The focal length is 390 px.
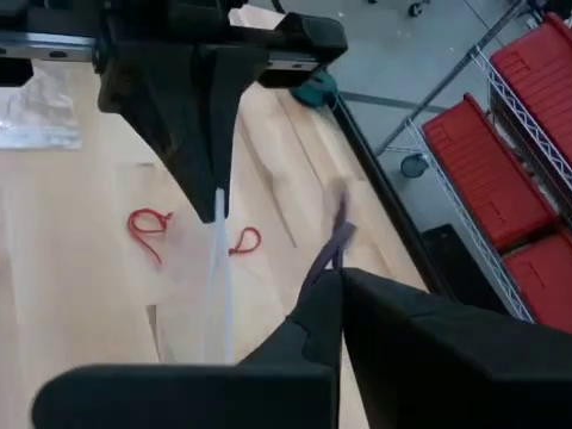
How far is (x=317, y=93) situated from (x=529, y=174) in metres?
1.002

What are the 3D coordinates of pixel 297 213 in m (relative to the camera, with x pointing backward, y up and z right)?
(-0.484, 0.001, 0.015)

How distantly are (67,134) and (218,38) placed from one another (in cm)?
28.6

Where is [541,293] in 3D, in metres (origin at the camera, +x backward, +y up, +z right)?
(-1.148, -0.245, 0.790)

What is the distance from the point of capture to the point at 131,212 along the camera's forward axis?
38.0 cm

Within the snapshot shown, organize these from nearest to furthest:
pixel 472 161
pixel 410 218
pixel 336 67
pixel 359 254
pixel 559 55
pixel 359 254
pixel 410 218
pixel 559 55
pixel 472 161
pixel 336 67

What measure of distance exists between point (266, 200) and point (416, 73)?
279.9cm

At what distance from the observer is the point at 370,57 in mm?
2653

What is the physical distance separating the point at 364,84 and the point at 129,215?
227.5 centimetres

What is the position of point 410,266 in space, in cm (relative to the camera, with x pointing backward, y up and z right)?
(-52.9, -7.2, 17.4)

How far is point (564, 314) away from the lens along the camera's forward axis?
1.108 m

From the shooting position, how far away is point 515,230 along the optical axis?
123.8cm

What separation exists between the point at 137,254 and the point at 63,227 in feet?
0.215

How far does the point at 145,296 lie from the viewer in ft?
1.134

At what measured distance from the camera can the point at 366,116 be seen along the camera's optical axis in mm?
2213

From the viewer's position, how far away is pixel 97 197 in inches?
14.76

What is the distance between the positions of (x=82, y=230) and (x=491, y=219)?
50.74 inches

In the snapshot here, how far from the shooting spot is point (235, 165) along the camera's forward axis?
0.480m

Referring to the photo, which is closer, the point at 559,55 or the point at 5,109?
the point at 5,109

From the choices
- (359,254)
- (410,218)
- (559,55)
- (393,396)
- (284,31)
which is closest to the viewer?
(393,396)

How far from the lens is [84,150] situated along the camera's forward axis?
395mm

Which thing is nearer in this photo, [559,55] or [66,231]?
[66,231]

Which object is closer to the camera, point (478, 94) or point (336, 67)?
point (478, 94)
